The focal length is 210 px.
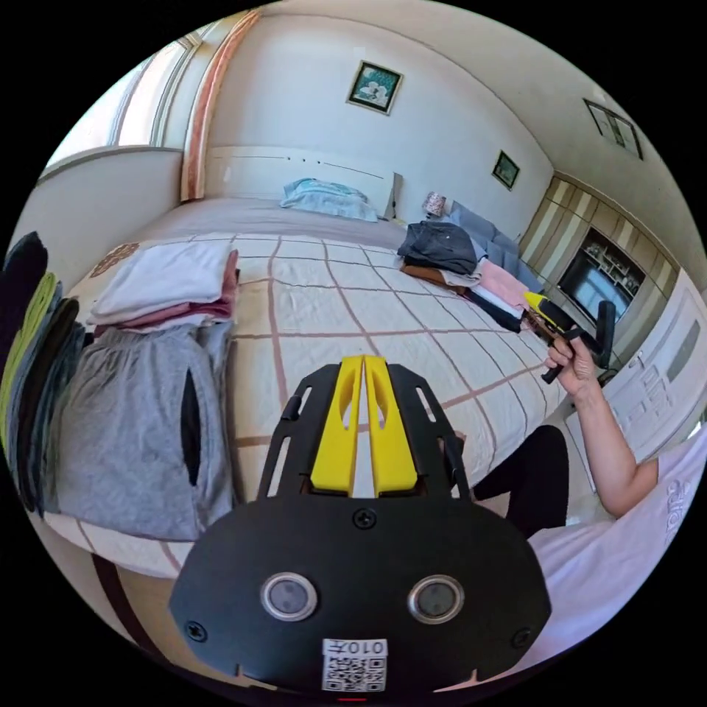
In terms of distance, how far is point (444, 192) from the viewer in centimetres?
213.8

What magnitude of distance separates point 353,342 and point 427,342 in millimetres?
232

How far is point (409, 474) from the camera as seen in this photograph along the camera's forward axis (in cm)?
6.4

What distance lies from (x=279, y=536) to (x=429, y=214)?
3.218 m

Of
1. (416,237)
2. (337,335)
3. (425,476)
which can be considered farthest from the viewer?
(416,237)

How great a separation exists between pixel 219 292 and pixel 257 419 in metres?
0.247

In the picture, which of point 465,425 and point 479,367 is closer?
point 465,425

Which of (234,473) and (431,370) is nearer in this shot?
(234,473)

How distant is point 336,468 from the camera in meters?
0.066

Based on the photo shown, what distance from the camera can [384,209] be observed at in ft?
6.834

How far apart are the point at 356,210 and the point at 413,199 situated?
44.65 inches

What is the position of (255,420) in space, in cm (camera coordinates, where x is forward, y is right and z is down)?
(30.5, -16.3, 9.6)

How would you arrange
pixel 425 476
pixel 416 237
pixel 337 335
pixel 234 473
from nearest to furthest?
1. pixel 425 476
2. pixel 234 473
3. pixel 337 335
4. pixel 416 237

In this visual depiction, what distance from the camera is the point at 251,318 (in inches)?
18.20

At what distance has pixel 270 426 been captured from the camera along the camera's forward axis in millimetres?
307

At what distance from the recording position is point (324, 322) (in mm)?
523

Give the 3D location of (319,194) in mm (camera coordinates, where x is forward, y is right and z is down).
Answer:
(1466, -322, -1471)

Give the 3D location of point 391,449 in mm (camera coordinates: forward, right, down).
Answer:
(72, 13, 33)

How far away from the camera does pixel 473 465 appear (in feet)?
1.167

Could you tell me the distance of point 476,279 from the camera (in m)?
0.877

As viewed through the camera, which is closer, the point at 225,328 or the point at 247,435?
the point at 247,435

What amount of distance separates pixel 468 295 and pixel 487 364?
1.724 ft

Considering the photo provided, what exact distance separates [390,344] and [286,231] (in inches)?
36.73
